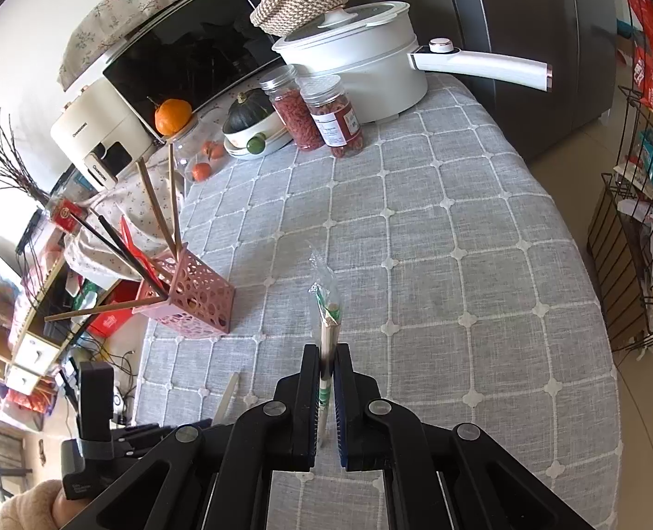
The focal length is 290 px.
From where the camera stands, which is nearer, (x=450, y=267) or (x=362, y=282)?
(x=450, y=267)

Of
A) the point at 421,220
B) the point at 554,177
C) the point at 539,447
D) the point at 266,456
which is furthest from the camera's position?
the point at 554,177

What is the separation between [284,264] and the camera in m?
0.34

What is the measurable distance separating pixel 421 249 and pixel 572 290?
6.42 inches

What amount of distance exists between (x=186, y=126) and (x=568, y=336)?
0.65 meters

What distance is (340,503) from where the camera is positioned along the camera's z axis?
0.577ft

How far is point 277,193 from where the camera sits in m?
0.42

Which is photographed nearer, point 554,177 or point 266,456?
point 266,456

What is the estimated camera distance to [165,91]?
0.46 metres

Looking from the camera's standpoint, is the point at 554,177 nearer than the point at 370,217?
No

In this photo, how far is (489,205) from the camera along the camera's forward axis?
27.2cm

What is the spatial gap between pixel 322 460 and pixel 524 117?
2.396 feet

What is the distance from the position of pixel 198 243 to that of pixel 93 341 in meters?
1.02

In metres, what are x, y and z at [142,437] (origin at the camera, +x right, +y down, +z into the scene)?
(-0.176, 0.161, 0.191)

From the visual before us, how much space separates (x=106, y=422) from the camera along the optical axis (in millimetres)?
137

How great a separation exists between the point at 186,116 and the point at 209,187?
0.16 metres

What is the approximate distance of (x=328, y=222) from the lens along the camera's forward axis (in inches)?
13.81

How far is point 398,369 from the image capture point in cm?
22.8

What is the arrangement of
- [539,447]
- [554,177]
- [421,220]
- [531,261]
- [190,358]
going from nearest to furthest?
[539,447] → [531,261] → [421,220] → [190,358] → [554,177]

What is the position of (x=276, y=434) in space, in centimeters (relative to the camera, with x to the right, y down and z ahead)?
(-1.4, 4.8, 7.0)

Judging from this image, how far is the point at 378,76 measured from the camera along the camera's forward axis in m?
0.34

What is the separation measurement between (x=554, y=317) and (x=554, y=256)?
64 mm

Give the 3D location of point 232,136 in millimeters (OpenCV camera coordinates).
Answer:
(-169, -233, 457)
